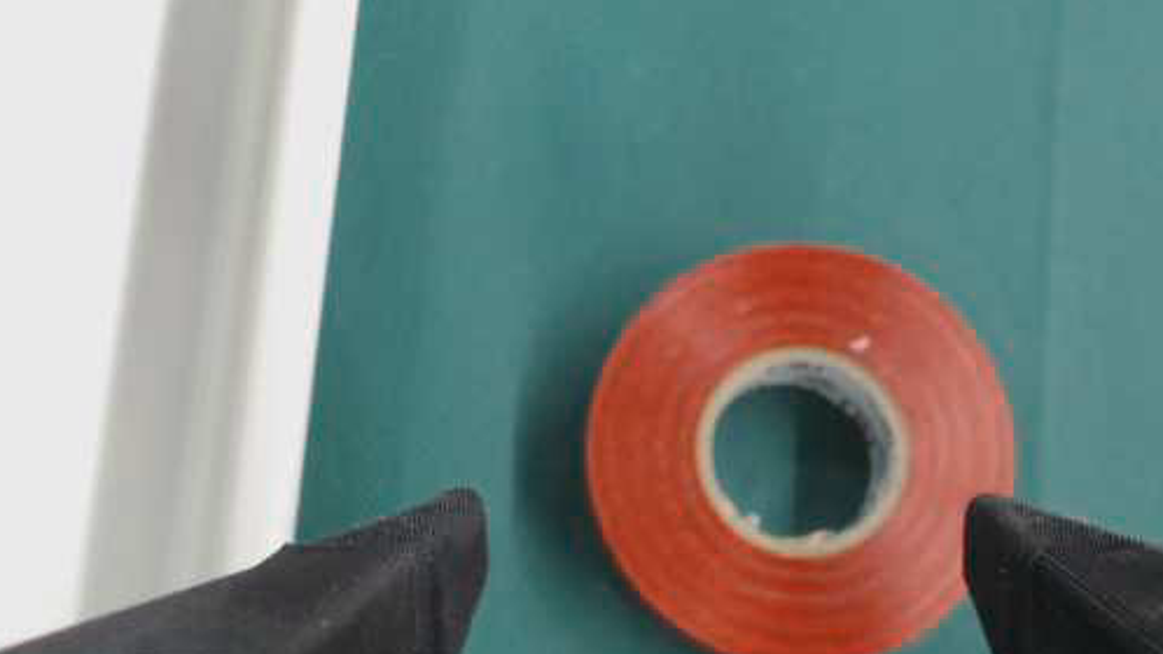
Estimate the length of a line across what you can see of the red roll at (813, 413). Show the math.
Real span ≈ 7.3 cm
Edges: (709, 648), (881, 262)
Span in the image = √((881 − 709)² + (648 − 262)²) = 423 px
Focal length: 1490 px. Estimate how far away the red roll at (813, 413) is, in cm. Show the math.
Depth = focal length × real span / span in the image = 1490 × 7.3 / 423 = 25.7 cm
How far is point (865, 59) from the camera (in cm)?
28.6
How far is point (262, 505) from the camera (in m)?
0.22
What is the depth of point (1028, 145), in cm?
28.7
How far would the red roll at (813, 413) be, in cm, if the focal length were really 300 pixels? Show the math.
Depth = focal length × real span / span in the image = 300 × 7.3 / 423 = 5.2 cm
